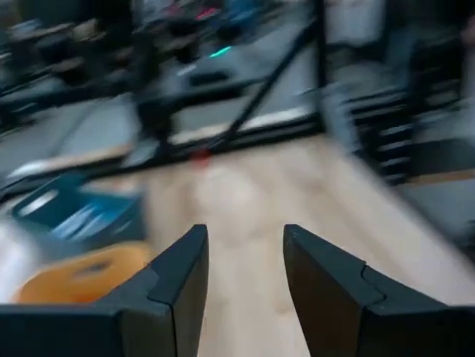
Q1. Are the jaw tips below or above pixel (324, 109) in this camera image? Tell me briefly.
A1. In the camera image, the jaw tips are below pixel (324, 109).

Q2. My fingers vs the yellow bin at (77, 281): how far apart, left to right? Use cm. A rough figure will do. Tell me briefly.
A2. 18 centimeters left, approximately.

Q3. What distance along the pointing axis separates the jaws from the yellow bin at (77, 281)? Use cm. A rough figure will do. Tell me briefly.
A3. 22 centimeters from the fingertips.

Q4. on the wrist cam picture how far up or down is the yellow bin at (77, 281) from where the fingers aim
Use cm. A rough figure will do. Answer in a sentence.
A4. Go 18 centimeters down.

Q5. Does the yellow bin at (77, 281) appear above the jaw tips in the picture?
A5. No.

